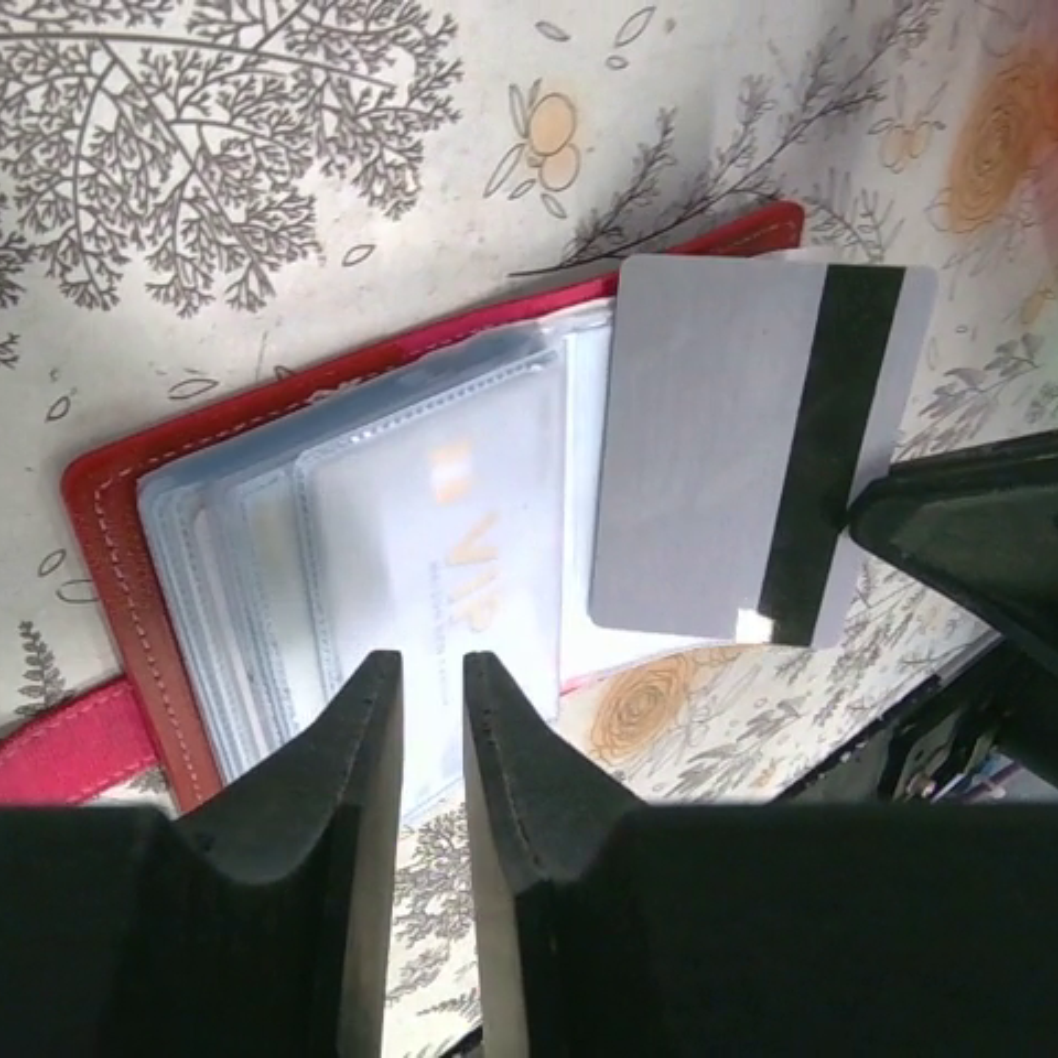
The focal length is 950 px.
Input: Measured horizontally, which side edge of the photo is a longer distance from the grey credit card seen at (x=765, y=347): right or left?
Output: Left
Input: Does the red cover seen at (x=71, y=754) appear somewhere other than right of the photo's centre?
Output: Yes
